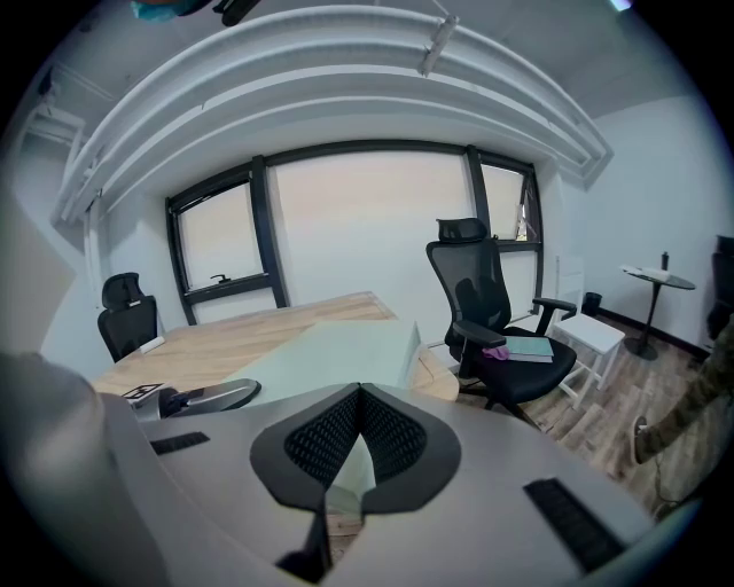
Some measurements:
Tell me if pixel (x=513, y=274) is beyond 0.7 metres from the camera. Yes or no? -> Yes.
